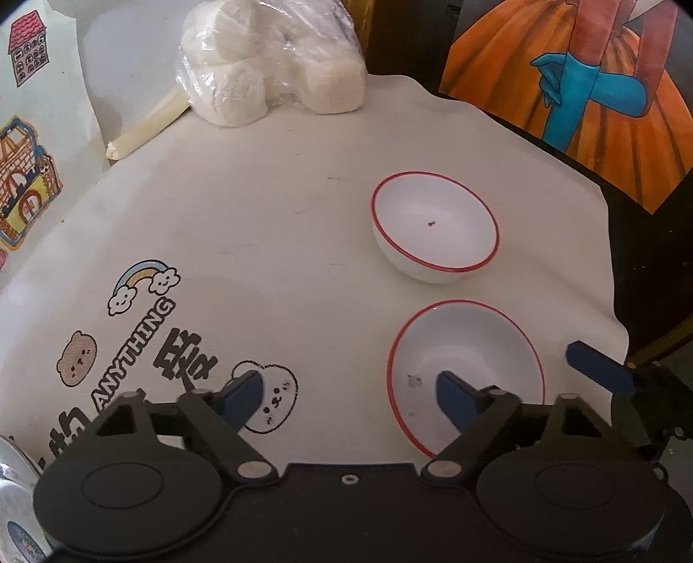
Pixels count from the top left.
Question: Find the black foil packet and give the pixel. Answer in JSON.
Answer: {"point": null}

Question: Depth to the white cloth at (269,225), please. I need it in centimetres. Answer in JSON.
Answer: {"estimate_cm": 22.5}

